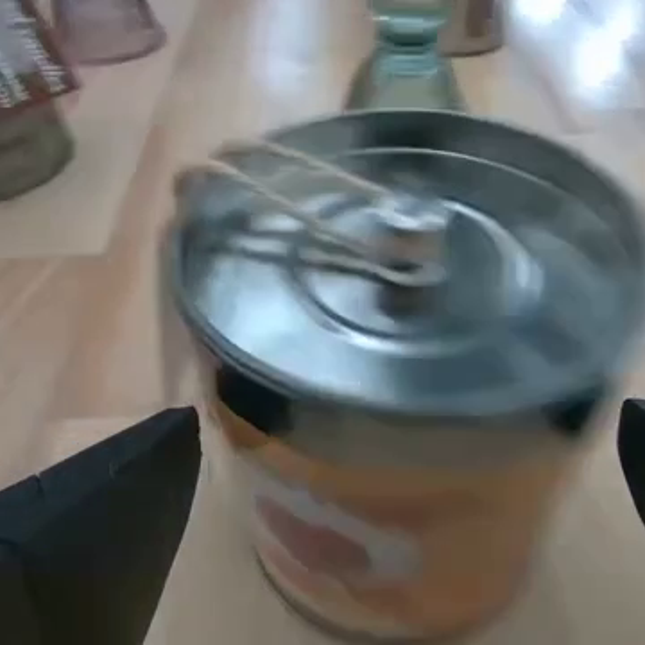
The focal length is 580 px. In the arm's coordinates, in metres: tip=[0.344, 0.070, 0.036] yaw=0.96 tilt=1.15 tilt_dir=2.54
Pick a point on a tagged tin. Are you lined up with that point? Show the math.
Tagged tin: at (404, 395)
Spot straight below the gripper: (417, 427)
Gap right in the picture ≈ -0.004 m
Gap up in the picture ≈ -0.020 m (as if seen from straight overhead; perspective puts the point's pixel above the landing spot)
Picture right, in the arm's axes = (cos(yaw), sin(yaw)) = (cos(0.96), sin(0.96)) = (0.574, 0.819)
Picture up, in the arm's axes = (-sin(yaw), cos(yaw)) = (-0.819, 0.574)
Move = gap right · picture right + gap up · picture up = -0.004 · (0.574, 0.819) + (-0.020) · (-0.819, 0.574) = (0.014, -0.015) m
New position = tip + move = (0.344, 0.070) + (0.014, -0.015) = (0.358, 0.055) m
Length of the move = √(0.014² + (-0.015)²) = 0.021 m
Lined up (within 0.02 m)? 0.021 ≥ 0.02, so no
